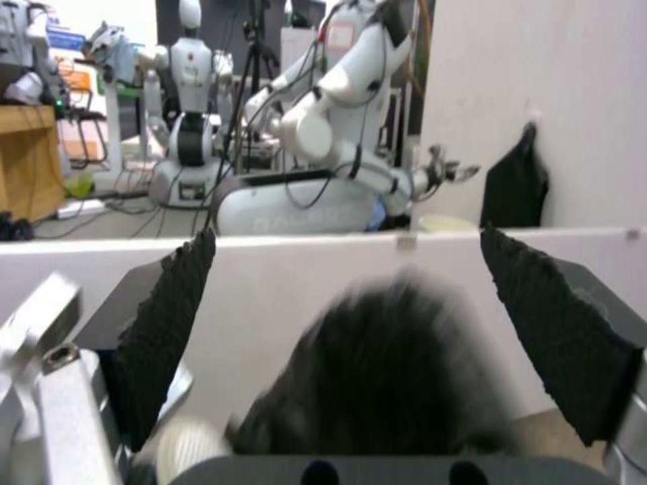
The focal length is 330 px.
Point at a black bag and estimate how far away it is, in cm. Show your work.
Location: (517, 180)
Edge pixels: (488, 172), (548, 180)
Apparent size = √((548 - 488)² + (180 - 172)²) = 61 px
True size ≈ 25.0 cm
Distance = focal length × true size / apparent size = 330 × 25.0 / 61 = 135.2 cm
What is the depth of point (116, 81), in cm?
230.8
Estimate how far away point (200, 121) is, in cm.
235.9
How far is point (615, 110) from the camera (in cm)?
100.9
